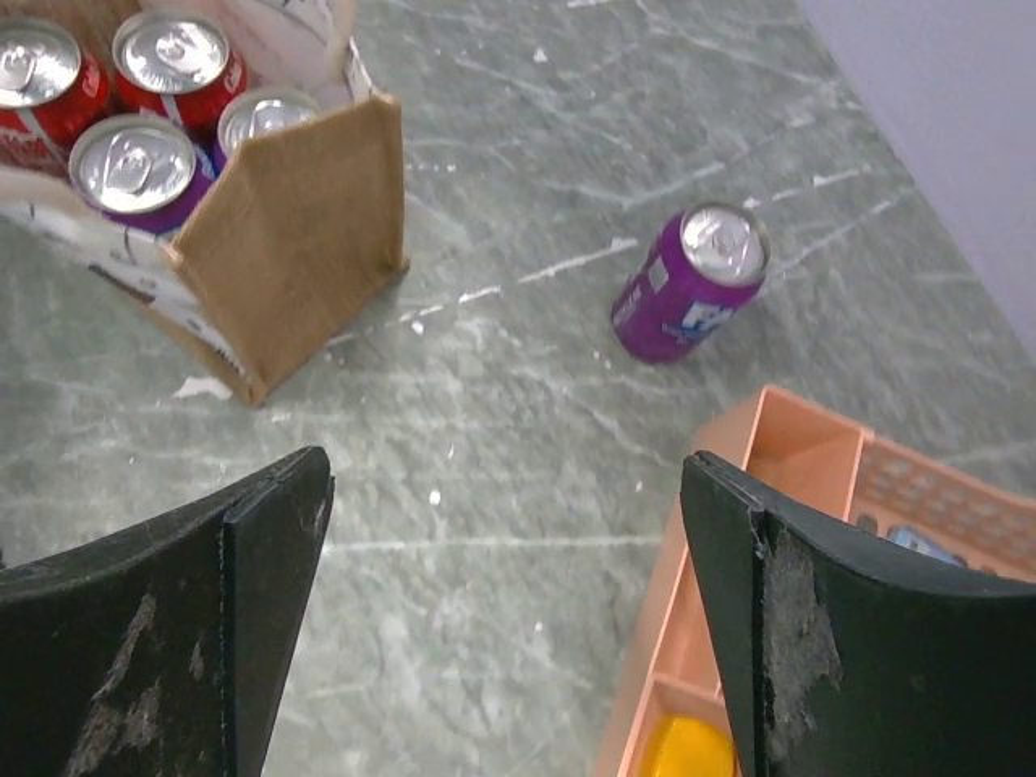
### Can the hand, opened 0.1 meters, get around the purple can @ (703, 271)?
Yep

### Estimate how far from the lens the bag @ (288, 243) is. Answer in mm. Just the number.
320

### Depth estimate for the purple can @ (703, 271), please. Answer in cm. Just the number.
34.0

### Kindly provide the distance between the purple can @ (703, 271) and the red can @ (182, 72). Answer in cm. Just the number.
28.4

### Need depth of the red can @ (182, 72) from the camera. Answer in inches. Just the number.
12.4

